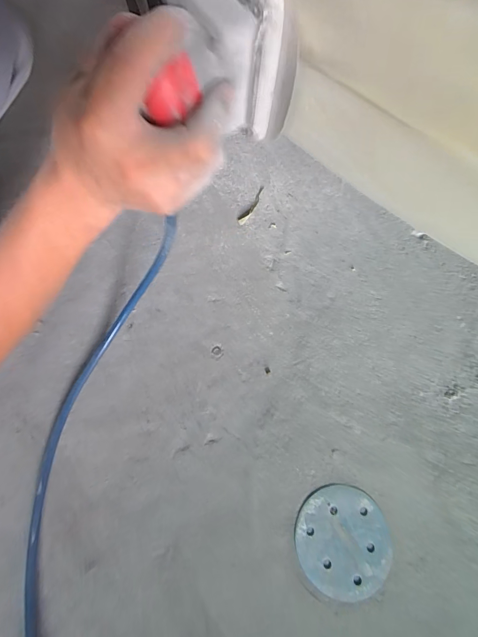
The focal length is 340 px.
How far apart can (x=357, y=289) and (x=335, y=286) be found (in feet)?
0.117

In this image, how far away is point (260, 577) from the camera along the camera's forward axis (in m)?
0.454

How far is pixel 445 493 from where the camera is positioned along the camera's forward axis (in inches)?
18.04

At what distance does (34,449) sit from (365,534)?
17.91 inches

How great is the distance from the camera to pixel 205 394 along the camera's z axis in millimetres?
516

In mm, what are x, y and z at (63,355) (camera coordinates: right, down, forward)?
(-271, 54, 546)

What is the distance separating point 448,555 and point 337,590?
5.69 inches

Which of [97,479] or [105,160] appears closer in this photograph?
[105,160]

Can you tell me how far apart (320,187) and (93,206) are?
18.34 inches

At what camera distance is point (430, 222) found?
0.211 m

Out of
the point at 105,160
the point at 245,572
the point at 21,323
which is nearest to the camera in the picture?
the point at 105,160

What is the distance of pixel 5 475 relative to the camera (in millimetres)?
503

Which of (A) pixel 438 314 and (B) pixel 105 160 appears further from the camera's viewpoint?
(A) pixel 438 314

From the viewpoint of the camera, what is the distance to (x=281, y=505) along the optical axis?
0.467 m

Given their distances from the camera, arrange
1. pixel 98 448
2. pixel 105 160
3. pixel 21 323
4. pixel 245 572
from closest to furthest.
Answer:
pixel 105 160
pixel 21 323
pixel 245 572
pixel 98 448

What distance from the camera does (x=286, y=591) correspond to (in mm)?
446

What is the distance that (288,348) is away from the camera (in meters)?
0.528

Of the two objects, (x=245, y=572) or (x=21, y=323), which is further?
(x=245, y=572)

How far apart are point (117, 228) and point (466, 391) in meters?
0.607

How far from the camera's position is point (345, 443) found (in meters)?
0.481

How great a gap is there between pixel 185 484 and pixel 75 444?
6.53 inches

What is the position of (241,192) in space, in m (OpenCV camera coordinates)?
(0.005, -0.233, 0.606)

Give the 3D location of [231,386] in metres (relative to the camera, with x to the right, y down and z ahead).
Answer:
(-0.011, 0.098, 0.518)
